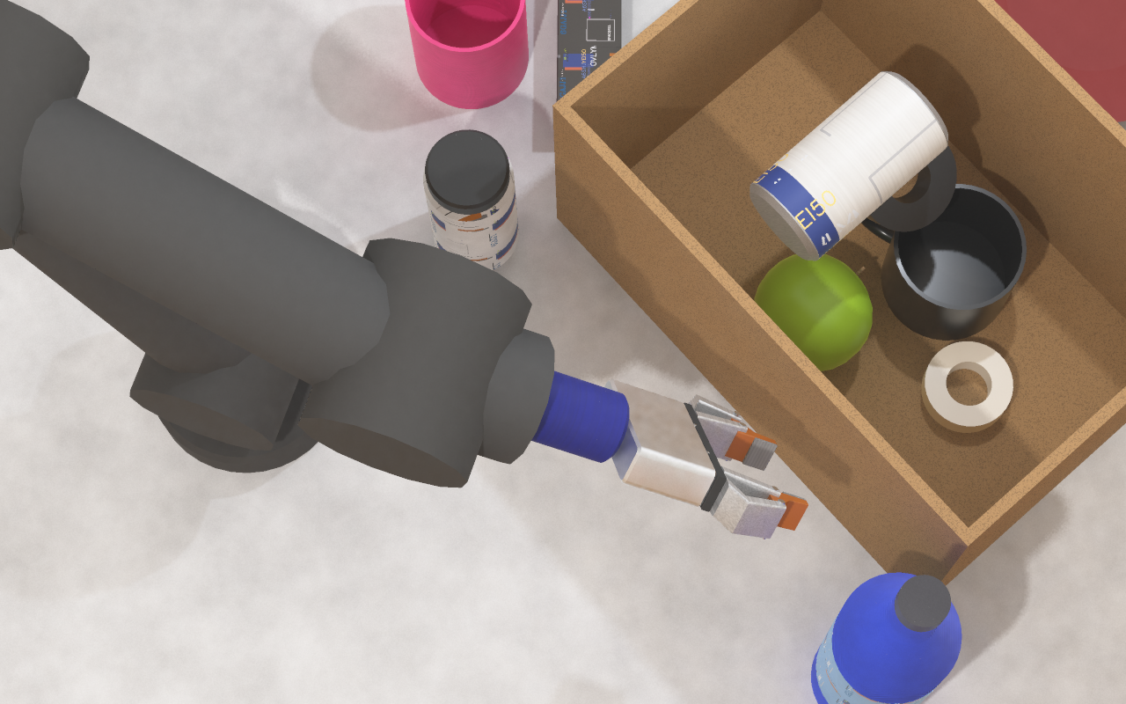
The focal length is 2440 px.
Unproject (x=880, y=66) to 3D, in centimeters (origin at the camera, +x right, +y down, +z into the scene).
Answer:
(23.2, -20.9, 178.2)

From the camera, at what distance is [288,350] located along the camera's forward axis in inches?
53.49

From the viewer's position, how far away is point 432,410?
1.352 m

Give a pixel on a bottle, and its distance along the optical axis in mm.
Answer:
(888, 642), 1442 mm

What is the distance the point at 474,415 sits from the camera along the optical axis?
1371 millimetres

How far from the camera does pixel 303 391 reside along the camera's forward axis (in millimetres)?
1693

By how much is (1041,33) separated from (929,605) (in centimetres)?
57.8

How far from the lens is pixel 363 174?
5.816 ft

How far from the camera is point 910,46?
171.0 cm

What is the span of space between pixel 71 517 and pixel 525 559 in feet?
1.047

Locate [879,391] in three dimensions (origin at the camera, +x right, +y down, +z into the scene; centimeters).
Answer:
(22.3, 2.8, 172.1)

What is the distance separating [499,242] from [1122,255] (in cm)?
42.7

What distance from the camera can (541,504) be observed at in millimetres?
1705

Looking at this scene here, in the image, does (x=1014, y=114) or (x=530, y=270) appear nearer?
(x=1014, y=114)

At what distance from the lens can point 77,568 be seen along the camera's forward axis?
5.564ft

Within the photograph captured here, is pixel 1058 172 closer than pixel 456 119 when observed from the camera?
Yes

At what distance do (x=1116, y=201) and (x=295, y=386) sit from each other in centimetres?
55.8
